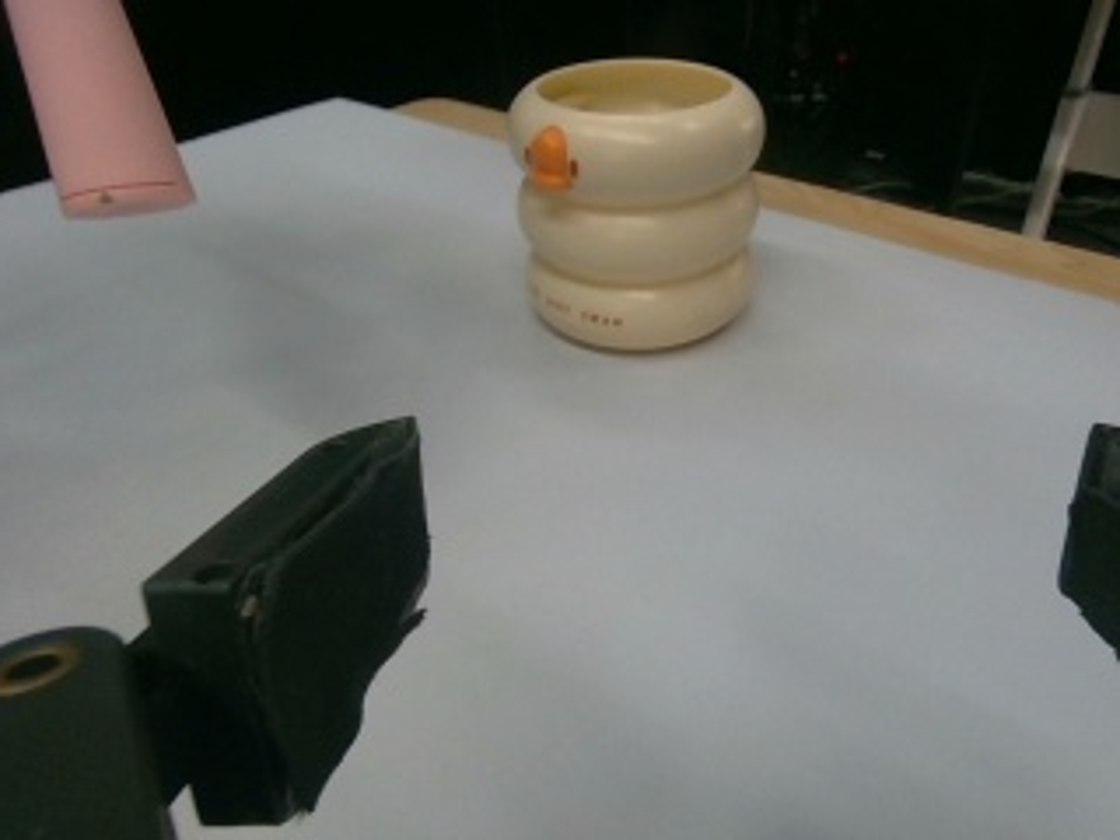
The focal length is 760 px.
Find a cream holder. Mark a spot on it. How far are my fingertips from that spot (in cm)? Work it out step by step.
Where the fingertips would meet: pixel (727, 463), depth ≈ 11.2 cm
Cream holder: pixel (635, 131), depth ≈ 26.9 cm
Ahead = object depth - fingertip depth = 26.9 - 11.2 = 15.7 cm
Right of the fingertips ≈ -2.0 cm
Down from the fingertips ≈ -10.8 cm
Straight-line distance = √(ahead² + right² + down²) = √(15.7² + (-2.0)² + (-10.8)²) = 19.2 cm
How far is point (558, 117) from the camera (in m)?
0.28
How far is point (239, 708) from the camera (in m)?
0.06
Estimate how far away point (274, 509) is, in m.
0.07
